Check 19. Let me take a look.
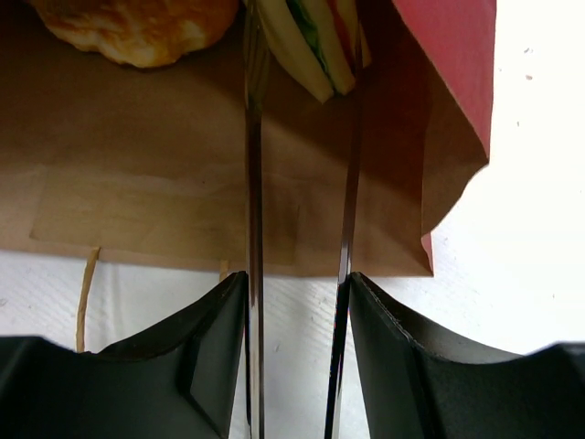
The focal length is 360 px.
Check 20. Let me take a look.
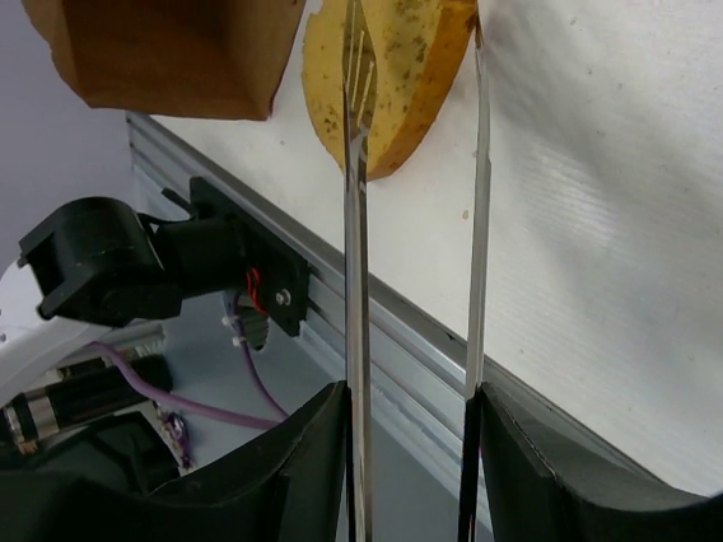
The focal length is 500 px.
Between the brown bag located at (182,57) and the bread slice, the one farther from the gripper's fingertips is the brown bag.
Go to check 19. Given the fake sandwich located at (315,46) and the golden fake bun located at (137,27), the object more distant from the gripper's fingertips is the golden fake bun.
